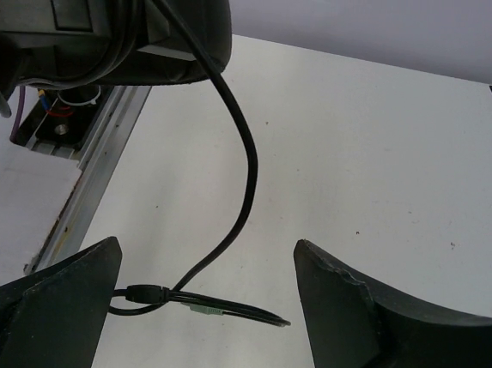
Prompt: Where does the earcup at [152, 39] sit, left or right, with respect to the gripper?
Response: Left

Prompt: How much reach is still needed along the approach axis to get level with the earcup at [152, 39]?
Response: About 2.1 centimetres

